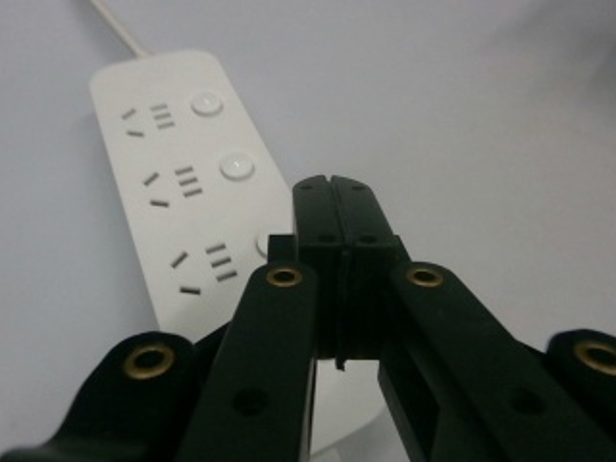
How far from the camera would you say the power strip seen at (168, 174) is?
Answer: Approximately 0.183 m.
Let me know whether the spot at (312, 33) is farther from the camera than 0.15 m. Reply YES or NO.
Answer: YES.
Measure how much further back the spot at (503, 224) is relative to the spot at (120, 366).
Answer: Approximately 0.162 m.
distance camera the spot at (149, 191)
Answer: Approximately 0.177 m.
